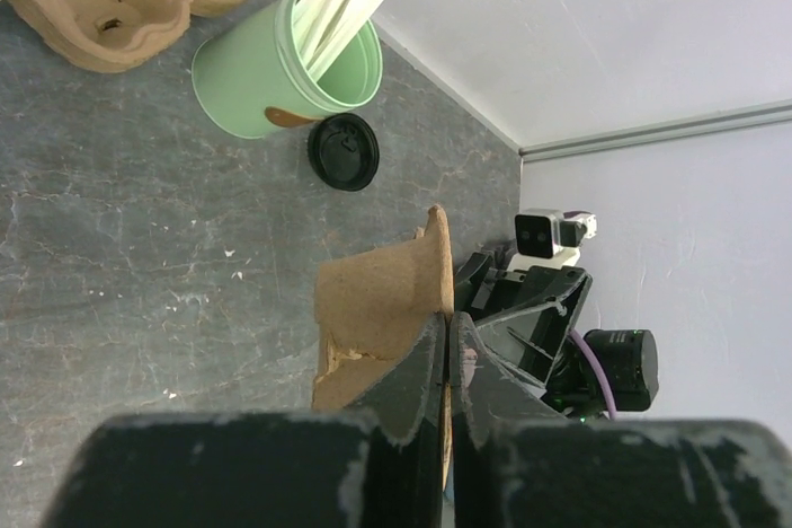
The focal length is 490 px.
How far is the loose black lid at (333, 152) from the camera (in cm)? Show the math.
Physical size ≈ 9.2 cm
Edges: (308, 152), (379, 152)
Size in the image = 379 - 308 = 71 px
Distance = focal length * physical size / size in the image = 490 * 9.2 / 71 = 63.5 cm
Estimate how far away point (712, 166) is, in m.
0.860
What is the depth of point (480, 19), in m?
0.680
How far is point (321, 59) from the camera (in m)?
0.426
